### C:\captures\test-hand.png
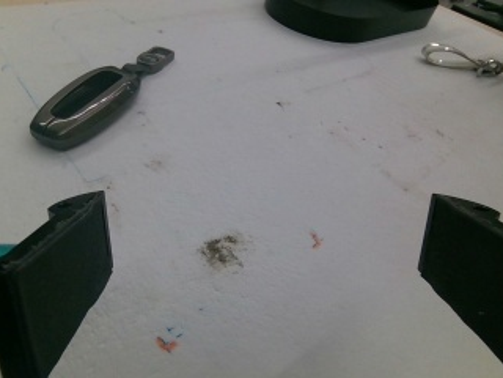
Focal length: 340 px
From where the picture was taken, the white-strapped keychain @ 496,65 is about 44.1 cm away.
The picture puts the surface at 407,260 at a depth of 20.2 cm.
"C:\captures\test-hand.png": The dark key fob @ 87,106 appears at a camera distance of 21.2 cm.
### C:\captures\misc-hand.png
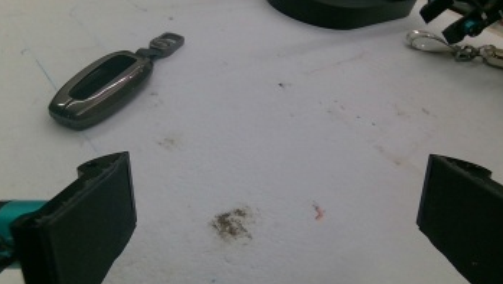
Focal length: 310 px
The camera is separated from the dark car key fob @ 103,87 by 21.4 cm.
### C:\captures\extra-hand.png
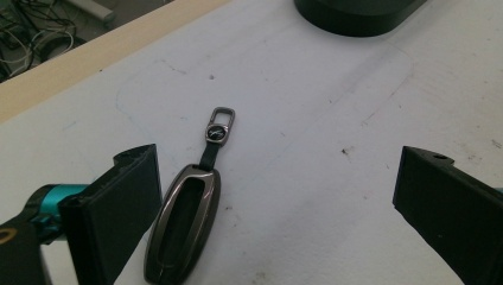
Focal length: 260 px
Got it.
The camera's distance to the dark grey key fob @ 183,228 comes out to 18.1 cm.
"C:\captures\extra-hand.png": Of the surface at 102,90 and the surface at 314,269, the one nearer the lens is the surface at 314,269.
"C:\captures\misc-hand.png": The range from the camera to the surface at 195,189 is 18.6 cm.
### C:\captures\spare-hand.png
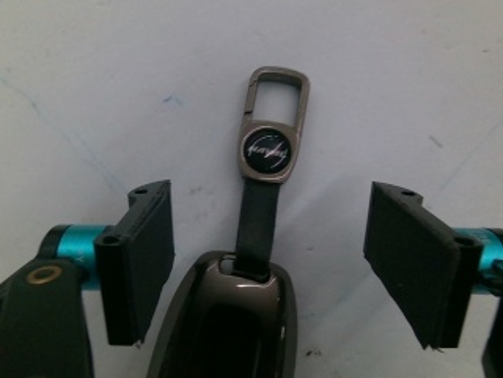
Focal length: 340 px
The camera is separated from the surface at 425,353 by 11.2 cm.
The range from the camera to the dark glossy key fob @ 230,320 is 9.5 cm.
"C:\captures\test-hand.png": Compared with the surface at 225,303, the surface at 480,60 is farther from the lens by 28.7 cm.
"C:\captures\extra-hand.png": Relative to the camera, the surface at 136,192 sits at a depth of 7.6 cm.
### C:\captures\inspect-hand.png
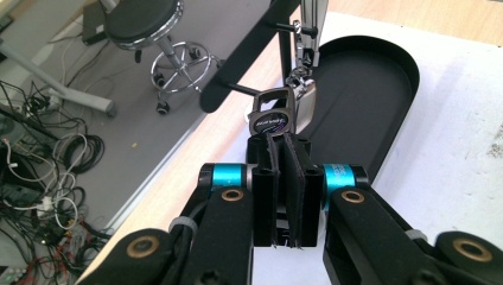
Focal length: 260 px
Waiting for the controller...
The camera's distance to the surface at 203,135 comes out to 41.7 cm.
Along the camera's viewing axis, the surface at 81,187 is 119.9 cm out.
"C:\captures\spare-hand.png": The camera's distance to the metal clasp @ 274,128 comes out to 11.5 cm.
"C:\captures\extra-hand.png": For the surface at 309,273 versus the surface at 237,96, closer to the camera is the surface at 309,273.
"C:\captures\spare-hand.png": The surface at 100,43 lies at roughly 12.7 cm from the camera.
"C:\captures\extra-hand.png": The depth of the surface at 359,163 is 22.6 cm.
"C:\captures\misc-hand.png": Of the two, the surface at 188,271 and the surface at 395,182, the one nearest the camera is the surface at 188,271.
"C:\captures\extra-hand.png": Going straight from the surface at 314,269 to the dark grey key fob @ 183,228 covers 9.8 cm.
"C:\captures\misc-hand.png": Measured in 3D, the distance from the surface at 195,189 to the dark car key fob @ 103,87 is 10.0 cm.
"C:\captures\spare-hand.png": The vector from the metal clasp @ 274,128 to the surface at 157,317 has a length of 7.4 cm.
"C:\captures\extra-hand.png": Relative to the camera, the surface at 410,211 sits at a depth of 9.0 cm.
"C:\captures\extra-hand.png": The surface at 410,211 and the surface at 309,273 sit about 11.5 cm from each other.
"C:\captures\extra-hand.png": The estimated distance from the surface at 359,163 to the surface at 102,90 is 26.2 cm.
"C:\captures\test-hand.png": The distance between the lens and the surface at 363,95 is 33.3 cm.
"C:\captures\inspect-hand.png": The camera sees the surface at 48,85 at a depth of 137.1 cm.
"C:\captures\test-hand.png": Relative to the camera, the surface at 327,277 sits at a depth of 18.1 cm.
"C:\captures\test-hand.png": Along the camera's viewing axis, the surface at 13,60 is 25.9 cm out.
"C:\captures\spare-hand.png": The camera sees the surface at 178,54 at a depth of 12.7 cm.
